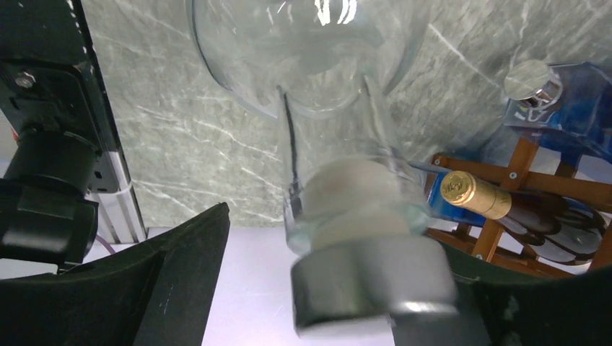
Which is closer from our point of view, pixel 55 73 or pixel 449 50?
pixel 55 73

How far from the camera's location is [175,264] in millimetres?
92

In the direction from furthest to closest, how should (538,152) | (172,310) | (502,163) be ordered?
(502,163), (538,152), (172,310)

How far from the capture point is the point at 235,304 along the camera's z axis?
0.552m

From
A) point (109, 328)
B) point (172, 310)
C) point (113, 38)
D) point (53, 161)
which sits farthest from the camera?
point (53, 161)

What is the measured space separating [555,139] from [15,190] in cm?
46.3

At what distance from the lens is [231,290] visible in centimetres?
56.2

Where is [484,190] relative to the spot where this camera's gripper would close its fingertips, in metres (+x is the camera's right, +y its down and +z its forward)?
(0.148, -0.003, 0.107)

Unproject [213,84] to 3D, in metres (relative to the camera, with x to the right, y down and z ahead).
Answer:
(-0.094, -0.084, 0.300)

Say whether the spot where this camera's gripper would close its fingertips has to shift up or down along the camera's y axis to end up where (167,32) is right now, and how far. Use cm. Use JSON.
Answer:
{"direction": "up", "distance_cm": 13.1}

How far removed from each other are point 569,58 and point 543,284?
1.328 feet

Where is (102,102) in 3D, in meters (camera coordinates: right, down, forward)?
(-0.202, -0.066, 0.299)

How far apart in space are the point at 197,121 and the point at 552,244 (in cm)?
40.0

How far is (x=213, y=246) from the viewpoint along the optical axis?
126mm

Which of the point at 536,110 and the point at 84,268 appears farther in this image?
the point at 536,110

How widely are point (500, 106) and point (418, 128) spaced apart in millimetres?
101

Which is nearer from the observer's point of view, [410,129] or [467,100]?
[467,100]

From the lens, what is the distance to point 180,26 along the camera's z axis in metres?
0.247

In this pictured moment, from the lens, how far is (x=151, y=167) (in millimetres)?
393

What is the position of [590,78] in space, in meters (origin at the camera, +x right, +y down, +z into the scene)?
(0.228, -0.076, 0.253)

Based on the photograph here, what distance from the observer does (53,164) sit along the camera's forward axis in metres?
0.280

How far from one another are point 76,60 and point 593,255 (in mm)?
518

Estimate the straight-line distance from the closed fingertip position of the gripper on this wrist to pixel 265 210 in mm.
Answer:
390

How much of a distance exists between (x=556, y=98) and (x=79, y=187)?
0.430 meters

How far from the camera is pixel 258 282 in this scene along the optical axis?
582 mm

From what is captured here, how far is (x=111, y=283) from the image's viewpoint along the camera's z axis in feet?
0.208

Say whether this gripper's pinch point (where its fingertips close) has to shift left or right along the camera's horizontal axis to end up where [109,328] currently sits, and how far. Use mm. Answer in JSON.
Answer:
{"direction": "left", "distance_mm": 36}
